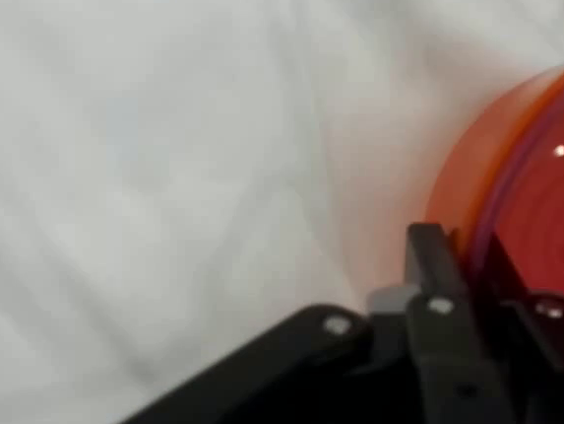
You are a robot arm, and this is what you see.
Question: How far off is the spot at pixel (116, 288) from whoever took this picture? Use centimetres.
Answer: 19.2 centimetres

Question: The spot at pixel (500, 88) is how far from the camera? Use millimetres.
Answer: 217 millimetres

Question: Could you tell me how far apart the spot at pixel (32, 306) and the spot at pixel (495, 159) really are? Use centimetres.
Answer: 11.9 centimetres

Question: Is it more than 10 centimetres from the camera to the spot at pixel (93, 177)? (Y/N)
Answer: Y

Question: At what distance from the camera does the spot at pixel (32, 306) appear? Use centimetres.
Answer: 18.6 centimetres

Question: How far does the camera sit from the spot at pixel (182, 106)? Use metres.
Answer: 0.190 metres

